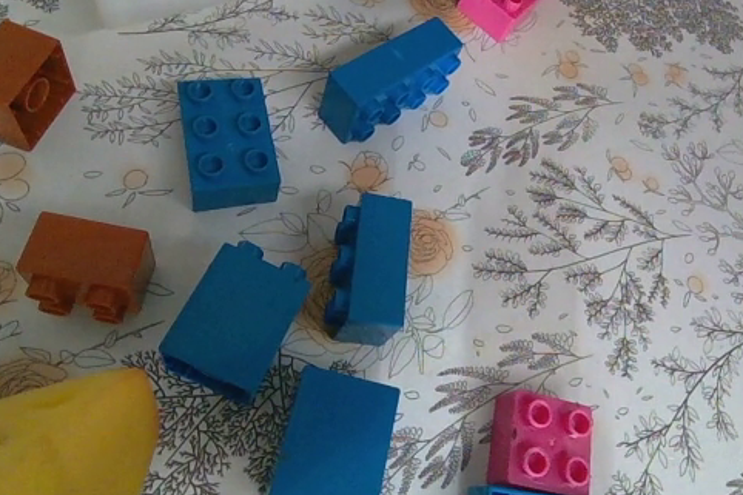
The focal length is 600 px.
Which direction, as seen by the camera, would carry the pink brick near [540, 434] toward the long blue brick near [393, 79] rather than away from it: right or left?

left

To slide the long blue brick near [393, 79] until it touches the pink brick near [540, 434], which way, right or left, must the long blue brick near [393, 79] be pushed as seen in the image?

right

Reading the picture upward from its lower edge, which comes last, the pink brick near [540, 434] or the long blue brick near [393, 79]?

the long blue brick

